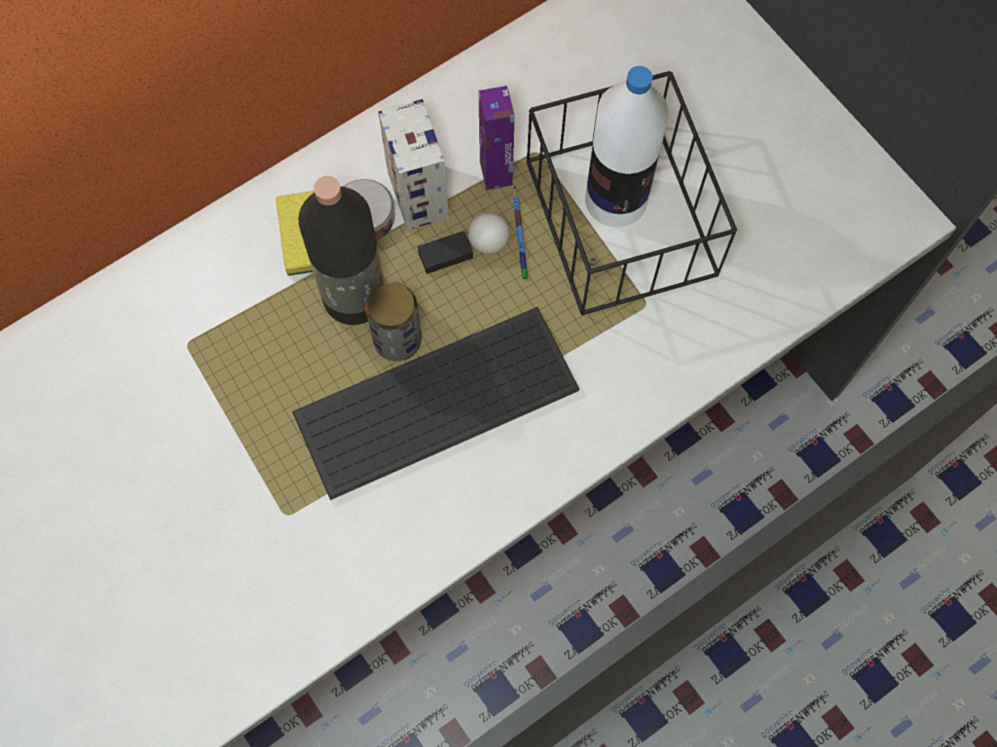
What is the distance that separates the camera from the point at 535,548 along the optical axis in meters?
2.393

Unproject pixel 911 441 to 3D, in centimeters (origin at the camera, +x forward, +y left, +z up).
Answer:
(136.1, -43.6, -7.1)

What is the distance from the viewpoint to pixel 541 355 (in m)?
1.723

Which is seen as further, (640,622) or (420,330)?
(420,330)

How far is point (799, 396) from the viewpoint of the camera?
2.497 meters

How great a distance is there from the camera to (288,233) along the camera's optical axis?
1770 mm

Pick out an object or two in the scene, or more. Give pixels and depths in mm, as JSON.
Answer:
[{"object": "bottle", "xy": [341, 249], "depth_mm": 1532}]

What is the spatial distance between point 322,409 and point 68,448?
1.105 ft

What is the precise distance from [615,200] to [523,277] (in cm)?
16.4

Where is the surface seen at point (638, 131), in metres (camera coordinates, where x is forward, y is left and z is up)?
(1.574, -0.171, 0.295)

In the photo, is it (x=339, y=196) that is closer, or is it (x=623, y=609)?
(x=339, y=196)

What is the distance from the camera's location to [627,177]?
1668 millimetres

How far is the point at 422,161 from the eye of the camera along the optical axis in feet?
5.414

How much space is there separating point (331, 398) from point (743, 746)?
107.0 centimetres

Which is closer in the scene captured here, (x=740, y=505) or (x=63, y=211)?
(x=63, y=211)

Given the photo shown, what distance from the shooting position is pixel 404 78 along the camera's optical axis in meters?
2.244

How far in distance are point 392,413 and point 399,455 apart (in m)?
0.058

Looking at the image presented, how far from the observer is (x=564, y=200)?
165.8cm
